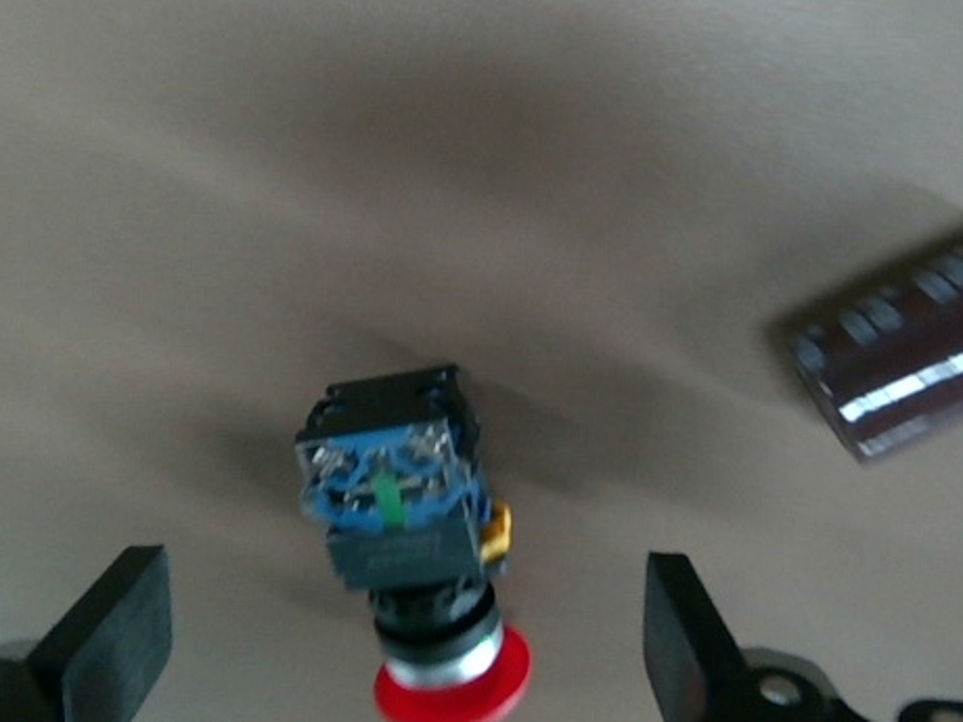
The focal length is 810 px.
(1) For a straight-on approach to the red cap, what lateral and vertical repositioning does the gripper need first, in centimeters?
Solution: right: 0.7, down: 4.3
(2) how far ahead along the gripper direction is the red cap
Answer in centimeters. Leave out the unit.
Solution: 1.6
